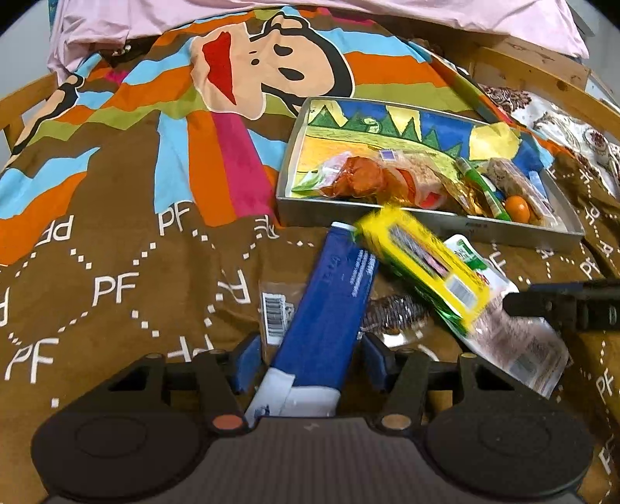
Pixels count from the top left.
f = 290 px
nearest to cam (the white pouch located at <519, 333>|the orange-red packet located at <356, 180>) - The white pouch.
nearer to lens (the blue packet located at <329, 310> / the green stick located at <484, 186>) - The blue packet.
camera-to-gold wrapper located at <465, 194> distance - 9.7 inches.
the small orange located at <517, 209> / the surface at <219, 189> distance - 12.4 inches.
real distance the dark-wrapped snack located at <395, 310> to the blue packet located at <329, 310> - 1.9 inches.
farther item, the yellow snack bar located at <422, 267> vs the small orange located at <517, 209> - The small orange.
